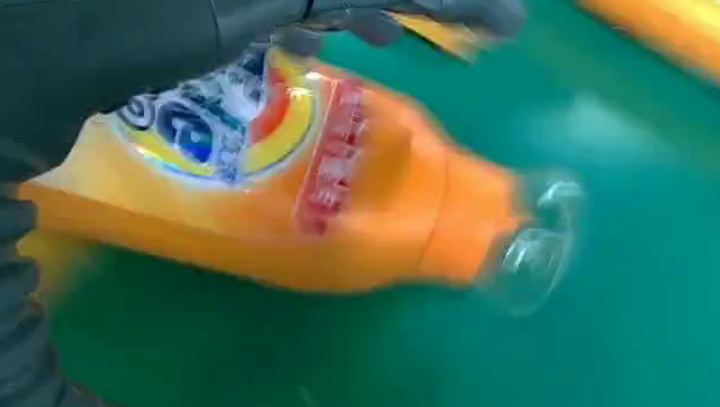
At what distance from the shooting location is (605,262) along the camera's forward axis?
260 mm

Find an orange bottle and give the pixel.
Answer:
(350, 193)

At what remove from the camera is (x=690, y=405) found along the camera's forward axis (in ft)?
0.758

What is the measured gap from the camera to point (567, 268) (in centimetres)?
25.4

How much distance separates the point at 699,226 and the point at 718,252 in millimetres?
17

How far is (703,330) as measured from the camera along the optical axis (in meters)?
0.250

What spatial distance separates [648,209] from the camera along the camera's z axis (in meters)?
0.279

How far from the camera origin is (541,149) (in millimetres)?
286

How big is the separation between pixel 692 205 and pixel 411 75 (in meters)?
0.182

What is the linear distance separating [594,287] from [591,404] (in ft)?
0.189

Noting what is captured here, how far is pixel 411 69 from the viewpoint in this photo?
29.3cm

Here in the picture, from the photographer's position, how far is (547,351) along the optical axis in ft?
0.764

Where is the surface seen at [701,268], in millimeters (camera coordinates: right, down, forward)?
(188, 36, 265)

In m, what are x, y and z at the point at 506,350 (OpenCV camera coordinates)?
(0.067, 0.067, 0.229)

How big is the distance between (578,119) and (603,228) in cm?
7.3
